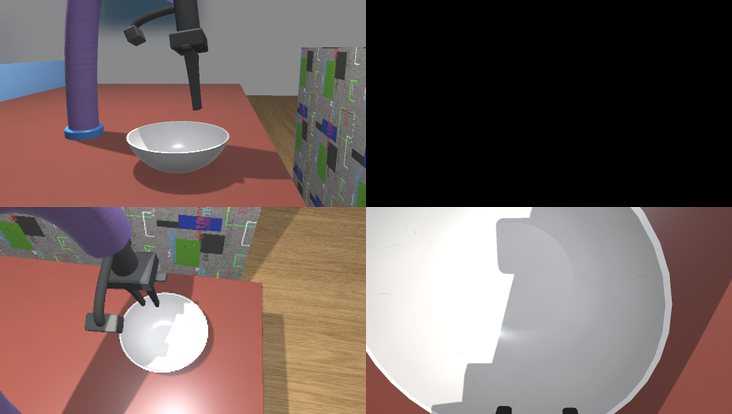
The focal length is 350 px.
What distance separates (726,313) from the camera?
8.68 inches

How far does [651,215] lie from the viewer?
20.2cm

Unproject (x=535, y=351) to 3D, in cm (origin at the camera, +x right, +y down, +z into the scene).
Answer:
(-0.9, 2.8, 24.3)

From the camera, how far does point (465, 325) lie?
24.4 cm

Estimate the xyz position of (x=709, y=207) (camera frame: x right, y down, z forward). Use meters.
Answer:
(0.089, -0.058, 0.195)

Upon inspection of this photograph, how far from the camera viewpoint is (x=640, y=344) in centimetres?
19.2

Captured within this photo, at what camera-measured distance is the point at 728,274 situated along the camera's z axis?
0.688ft

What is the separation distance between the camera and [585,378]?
222 mm

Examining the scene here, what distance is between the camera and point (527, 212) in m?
0.206

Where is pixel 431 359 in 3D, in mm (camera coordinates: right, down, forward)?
(-79, 33, 233)

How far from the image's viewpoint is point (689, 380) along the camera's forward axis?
0.245 meters

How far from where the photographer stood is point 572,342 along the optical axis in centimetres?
23.3
